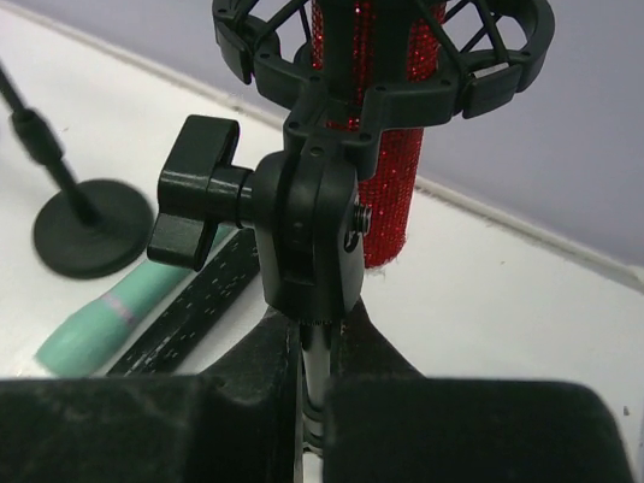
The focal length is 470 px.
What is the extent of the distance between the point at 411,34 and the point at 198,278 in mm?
324

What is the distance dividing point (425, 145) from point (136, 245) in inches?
12.04

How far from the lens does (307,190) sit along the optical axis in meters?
0.093

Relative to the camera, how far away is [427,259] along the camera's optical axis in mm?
469

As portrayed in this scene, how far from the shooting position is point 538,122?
410 millimetres

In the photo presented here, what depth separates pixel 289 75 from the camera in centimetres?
12.8

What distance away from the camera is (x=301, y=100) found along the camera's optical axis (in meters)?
0.116

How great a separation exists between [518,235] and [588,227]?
0.069 m

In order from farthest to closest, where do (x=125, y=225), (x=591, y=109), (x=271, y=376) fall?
(x=125, y=225) > (x=591, y=109) > (x=271, y=376)

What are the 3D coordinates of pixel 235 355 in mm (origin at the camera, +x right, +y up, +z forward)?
(-16, -22, 91)

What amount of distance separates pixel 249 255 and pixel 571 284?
1.035 ft

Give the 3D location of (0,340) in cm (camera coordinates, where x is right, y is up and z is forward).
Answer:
(-27.1, -8.3, 40.9)

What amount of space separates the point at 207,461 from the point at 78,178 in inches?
20.82

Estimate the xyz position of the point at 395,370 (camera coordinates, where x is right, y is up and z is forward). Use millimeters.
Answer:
(13, -22, 80)

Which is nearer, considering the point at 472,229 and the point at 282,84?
the point at 282,84

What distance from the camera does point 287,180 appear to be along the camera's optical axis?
0.313 ft

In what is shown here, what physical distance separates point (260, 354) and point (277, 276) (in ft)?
0.060

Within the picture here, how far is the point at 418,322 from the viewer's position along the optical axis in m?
0.432

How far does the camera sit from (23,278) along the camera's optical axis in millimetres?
440

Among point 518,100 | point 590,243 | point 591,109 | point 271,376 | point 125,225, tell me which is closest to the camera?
point 271,376

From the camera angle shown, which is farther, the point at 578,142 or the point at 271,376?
the point at 578,142

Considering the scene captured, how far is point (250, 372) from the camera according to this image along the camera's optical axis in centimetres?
8.1

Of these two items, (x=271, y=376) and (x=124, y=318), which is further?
(x=124, y=318)
